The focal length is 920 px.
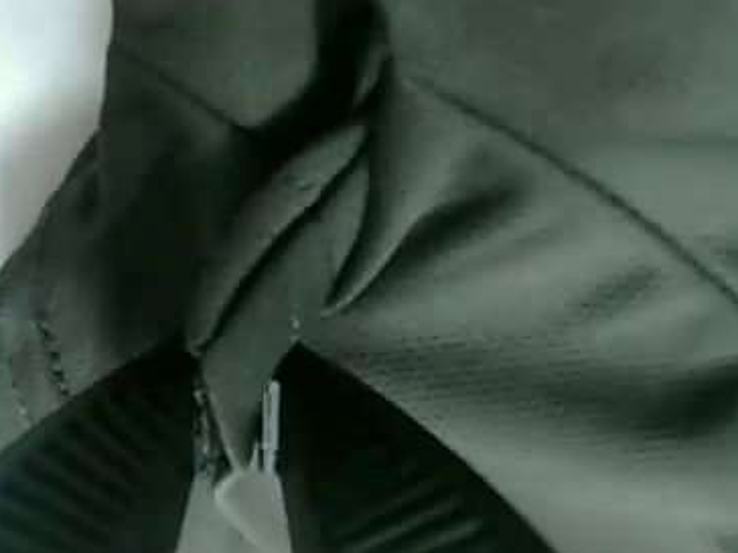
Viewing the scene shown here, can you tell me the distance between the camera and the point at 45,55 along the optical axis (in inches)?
4.39

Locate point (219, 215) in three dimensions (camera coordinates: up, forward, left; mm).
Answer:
(8, 120, 20)

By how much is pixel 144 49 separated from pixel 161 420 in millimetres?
46

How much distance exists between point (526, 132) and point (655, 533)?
73mm

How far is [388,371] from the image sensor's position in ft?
0.429

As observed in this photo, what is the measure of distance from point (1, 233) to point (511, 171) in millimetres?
71

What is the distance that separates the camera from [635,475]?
0.467 ft

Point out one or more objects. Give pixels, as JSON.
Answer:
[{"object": "dark grey shirt", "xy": [595, 142]}]

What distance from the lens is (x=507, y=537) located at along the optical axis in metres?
0.092

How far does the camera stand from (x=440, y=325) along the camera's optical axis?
0.129m

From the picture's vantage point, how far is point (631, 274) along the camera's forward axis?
0.432 ft

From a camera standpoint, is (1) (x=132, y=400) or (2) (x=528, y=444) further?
(2) (x=528, y=444)

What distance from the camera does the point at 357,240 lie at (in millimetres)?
124

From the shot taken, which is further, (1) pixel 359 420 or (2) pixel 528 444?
(2) pixel 528 444

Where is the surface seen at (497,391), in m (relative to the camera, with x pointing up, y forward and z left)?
(-0.016, 0.134, -0.018)

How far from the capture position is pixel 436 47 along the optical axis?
0.115 meters
